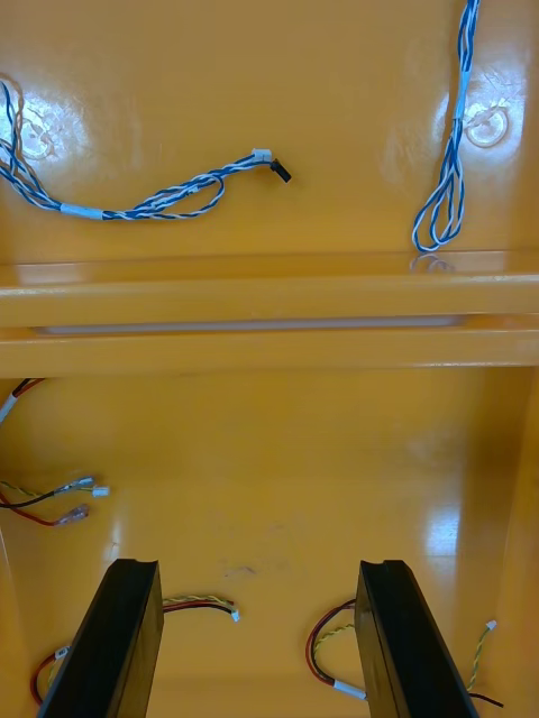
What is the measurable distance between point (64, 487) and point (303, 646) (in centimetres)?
18.0

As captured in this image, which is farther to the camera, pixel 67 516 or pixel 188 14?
pixel 67 516

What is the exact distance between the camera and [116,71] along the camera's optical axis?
0.627ft

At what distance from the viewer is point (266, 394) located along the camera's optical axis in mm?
234

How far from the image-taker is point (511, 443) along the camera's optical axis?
24.3 cm

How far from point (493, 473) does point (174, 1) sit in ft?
0.920

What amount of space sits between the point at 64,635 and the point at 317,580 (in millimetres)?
163

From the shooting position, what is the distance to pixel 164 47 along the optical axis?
0.620 feet

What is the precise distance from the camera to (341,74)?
0.631 ft

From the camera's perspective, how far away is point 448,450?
0.800 ft

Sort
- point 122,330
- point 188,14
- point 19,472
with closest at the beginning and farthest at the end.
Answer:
1. point 122,330
2. point 188,14
3. point 19,472

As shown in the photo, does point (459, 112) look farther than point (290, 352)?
Yes

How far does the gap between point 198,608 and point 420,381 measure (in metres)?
0.191

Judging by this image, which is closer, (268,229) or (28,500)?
(268,229)

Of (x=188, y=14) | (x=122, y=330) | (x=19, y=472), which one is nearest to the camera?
(x=122, y=330)

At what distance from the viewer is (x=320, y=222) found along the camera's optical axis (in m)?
0.210

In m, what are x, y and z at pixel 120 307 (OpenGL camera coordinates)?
(-0.049, 0.018, -0.157)

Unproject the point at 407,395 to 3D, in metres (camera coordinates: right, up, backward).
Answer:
(0.078, -0.020, -0.235)

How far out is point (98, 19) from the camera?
18.6 centimetres

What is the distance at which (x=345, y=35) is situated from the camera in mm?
188

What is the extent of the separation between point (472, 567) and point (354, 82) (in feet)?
0.892

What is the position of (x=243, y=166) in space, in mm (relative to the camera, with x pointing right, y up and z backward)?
(-7, 86, -197)

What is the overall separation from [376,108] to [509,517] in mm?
233
